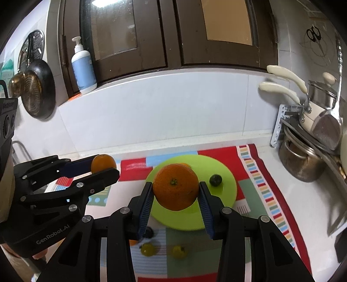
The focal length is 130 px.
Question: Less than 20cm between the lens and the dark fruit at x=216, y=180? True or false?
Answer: False

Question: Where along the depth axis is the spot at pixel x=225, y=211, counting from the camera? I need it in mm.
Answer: The spot at pixel x=225, y=211 sits about 73mm away.

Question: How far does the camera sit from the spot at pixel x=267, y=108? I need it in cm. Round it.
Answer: It's roughly 34cm from the lens.

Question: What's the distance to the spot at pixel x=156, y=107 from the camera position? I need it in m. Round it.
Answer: Roughly 0.33m.

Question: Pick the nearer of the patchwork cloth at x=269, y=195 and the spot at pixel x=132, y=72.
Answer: The patchwork cloth at x=269, y=195 is nearer the lens.

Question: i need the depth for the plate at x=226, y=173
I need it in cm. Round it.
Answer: About 31cm from the camera.

